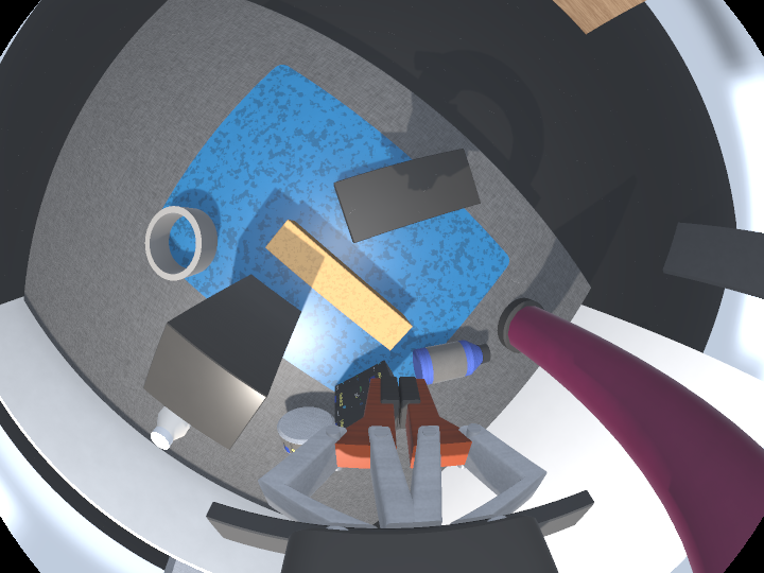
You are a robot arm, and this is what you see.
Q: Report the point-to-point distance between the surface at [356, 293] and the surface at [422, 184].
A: 153mm
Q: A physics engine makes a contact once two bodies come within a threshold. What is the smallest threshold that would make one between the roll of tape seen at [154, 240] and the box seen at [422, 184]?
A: 169mm
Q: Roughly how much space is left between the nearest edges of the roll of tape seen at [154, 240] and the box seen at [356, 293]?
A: 83mm
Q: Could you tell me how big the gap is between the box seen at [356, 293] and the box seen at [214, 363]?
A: 45mm
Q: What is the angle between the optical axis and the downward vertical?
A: 14°
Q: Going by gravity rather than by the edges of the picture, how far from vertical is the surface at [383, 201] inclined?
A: 90°
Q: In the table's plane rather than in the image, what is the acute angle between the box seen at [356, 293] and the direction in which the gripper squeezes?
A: 40°
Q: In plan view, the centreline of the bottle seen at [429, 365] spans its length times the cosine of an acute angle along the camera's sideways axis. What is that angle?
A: 6°
